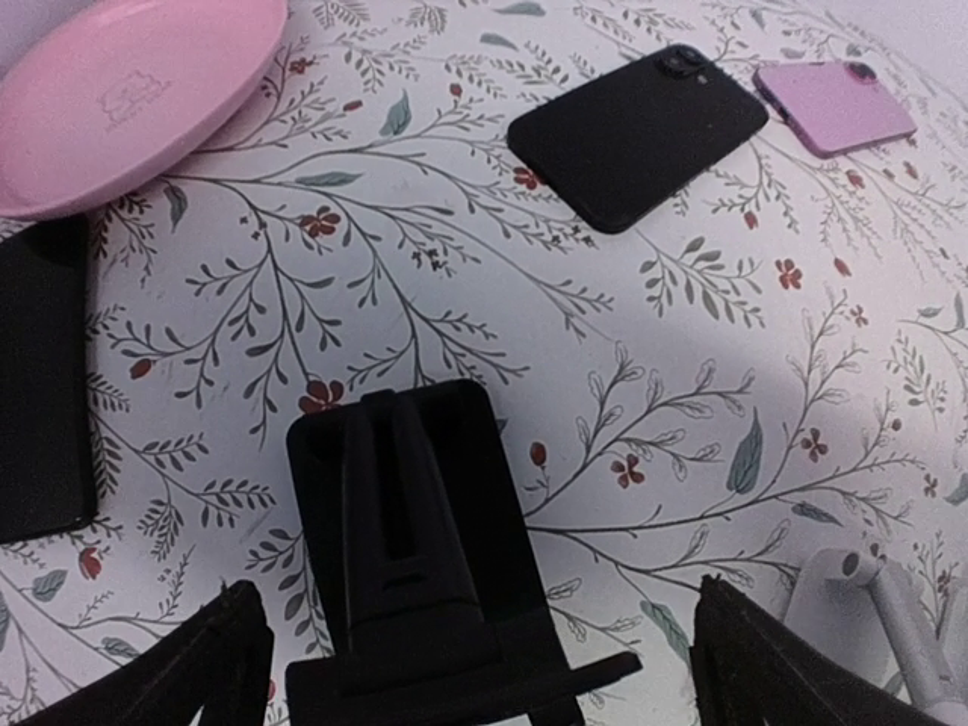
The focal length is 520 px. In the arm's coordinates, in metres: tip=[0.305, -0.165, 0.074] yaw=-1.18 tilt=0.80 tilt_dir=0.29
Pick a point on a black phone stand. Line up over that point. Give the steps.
Black phone stand: pixel (442, 628)
Where the gripper would land: (480, 616)
Gap right in the image ≈ -0.008 m
Gap up in the image ≈ 0.000 m
Image right, in the arm's axes = (cos(yaw), sin(yaw)) = (cos(-1.18), sin(-1.18)) = (0.381, -0.925)
Image up, in the arm's axes = (-sin(yaw), cos(yaw)) = (0.925, 0.381)
Move = gap right · image right + gap up · image up = -0.008 · (0.381, -0.925) + 0.000 · (0.925, 0.381) = (-0.003, 0.007) m
Target = tip + move = (0.305, -0.165) + (-0.003, 0.007) = (0.302, -0.158) m
Distance to move = √((-0.003)² + 0.007²) = 0.008 m
Lined up before the move (within 0.02 m)? 0.008 < 0.02, so yes
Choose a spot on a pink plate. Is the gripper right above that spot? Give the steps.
Pink plate: pixel (123, 91)
Where the gripper would land: (480, 616)
Gap right in the image ≈ -0.192 m
Gap up in the image ≈ 0.226 m
Image right, in the arm's axes = (cos(yaw), sin(yaw)) = (cos(-1.18), sin(-1.18)) = (0.381, -0.925)
Image up, in the arm's axes = (-sin(yaw), cos(yaw)) = (0.925, 0.381)
Move = gap right · image right + gap up · image up = -0.192 · (0.381, -0.925) + 0.226 · (0.925, 0.381) = (0.136, 0.264) m
Target = tip + move = (0.305, -0.165) + (0.136, 0.264) = (0.441, 0.099) m
Distance to move = √(0.136² + 0.264²) = 0.297 m
Lined up (within 0.02 m)? 0.297 ≥ 0.02, so no
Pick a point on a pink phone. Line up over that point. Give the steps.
Pink phone: pixel (835, 105)
Where the gripper would land: (480, 616)
Gap right in the image ≈ 0.233 m
Gap up in the image ≈ 0.252 m
Image right, in the arm's axes = (cos(yaw), sin(yaw)) = (cos(-1.18), sin(-1.18)) = (0.381, -0.925)
Image up, in the arm's axes = (-sin(yaw), cos(yaw)) = (0.925, 0.381)
Move = gap right · image right + gap up · image up = 0.233 · (0.381, -0.925) + 0.252 · (0.925, 0.381) = (0.322, -0.120) m
Target = tip + move = (0.305, -0.165) + (0.322, -0.120) = (0.627, -0.285) m
Distance to move = √(0.322² + (-0.120)²) = 0.344 m
Lined up before the move (within 0.02 m)? 0.344 ≥ 0.02, so no
